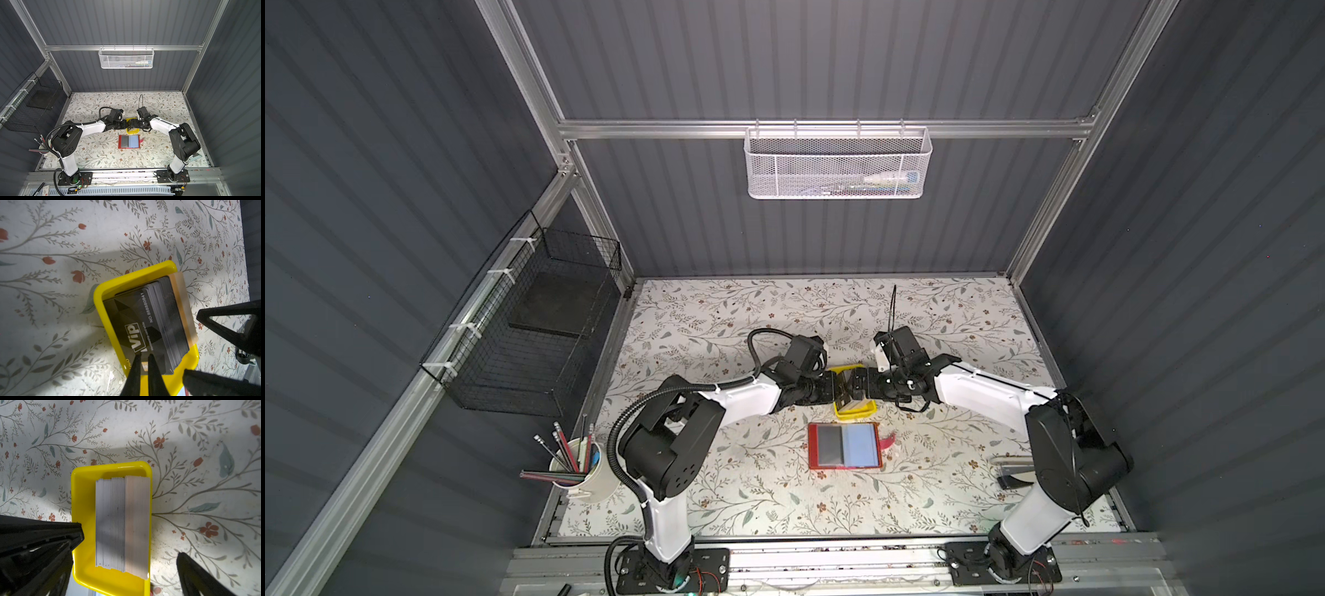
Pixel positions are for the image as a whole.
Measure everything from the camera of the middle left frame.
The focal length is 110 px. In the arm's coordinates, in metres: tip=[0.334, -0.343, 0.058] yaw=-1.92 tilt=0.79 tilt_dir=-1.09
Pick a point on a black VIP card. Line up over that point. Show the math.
Black VIP card: pixel (132, 319)
Going straight down, the gripper lands at: (128, 352)
Error right in the image ≈ -0.002 m
Error up in the image ≈ 0.033 m
Image right, in the arm's axes = (cos(yaw), sin(yaw)) = (cos(-1.92), sin(-1.92)) = (-0.342, -0.940)
Image up, in the arm's axes = (-sin(yaw), cos(yaw)) = (0.940, -0.342)
Move = error right × image right + error up × image up = -0.002 × (-0.342, -0.940) + 0.033 × (0.940, -0.342) = (0.032, -0.009) m
Goal = tip + move = (0.334, -0.343) + (0.032, -0.009) = (0.366, -0.352) m
Distance to move = √(0.032² + (-0.009)²) = 0.033 m
Lined up before moving (within 0.02 m)? 0.033 ≥ 0.02, so no
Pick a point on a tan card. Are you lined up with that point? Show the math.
Tan card: pixel (185, 308)
Going straight down, the gripper lands at: (128, 352)
Error right in the image ≈ 0.055 m
Error up in the image ≈ 0.042 m
Image right, in the arm's axes = (cos(yaw), sin(yaw)) = (cos(-1.92), sin(-1.92)) = (-0.342, -0.940)
Image up, in the arm's axes = (-sin(yaw), cos(yaw)) = (0.940, -0.342)
Move = error right × image right + error up × image up = 0.055 × (-0.342, -0.940) + 0.042 × (0.940, -0.342) = (0.021, -0.066) m
Goal = tip + move = (0.334, -0.343) + (0.021, -0.066) = (0.355, -0.409) m
Distance to move = √(0.021² + (-0.066)²) = 0.069 m
Lined up (within 0.02 m)? 0.069 ≥ 0.02, so no
